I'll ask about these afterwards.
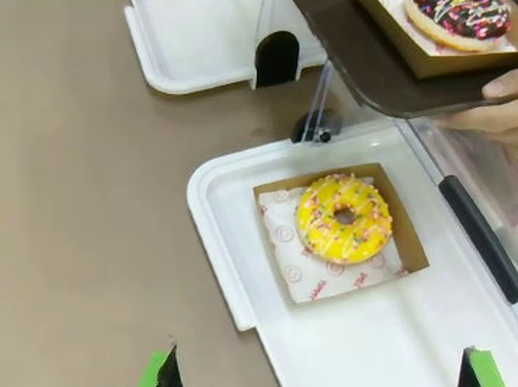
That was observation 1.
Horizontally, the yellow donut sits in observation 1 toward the right.
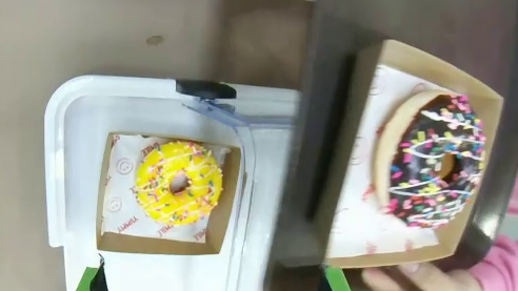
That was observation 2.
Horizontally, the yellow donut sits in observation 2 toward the left.
